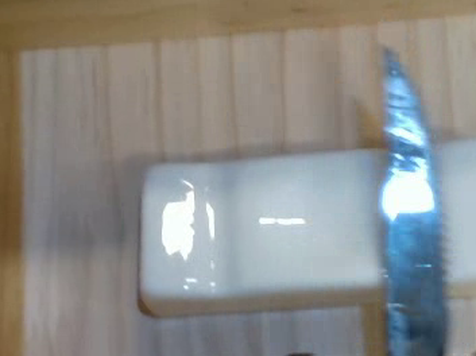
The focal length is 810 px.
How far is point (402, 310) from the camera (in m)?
0.224
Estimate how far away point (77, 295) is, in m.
0.251
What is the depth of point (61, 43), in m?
0.263
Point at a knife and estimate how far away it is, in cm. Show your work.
Location: (417, 317)
Edges: (386, 288), (443, 285)
Apparent size = √((443 − 386)² + (288 − 285)²) = 57 px
Actual size ≈ 1.6 cm
Distance = focal length × actual size / apparent size = 810 × 1.6 / 57 = 22.7 cm
